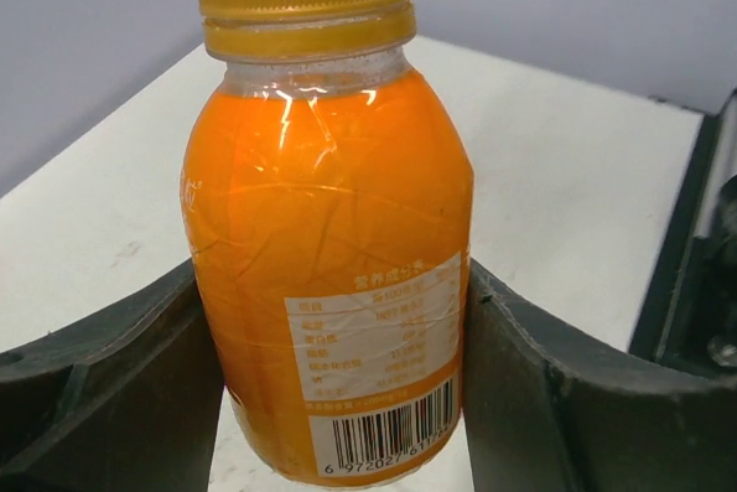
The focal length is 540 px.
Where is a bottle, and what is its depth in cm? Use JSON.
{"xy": [327, 179], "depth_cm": 8.9}
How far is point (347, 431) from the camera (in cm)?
10.8
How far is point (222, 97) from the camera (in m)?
0.098
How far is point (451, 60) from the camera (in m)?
0.782
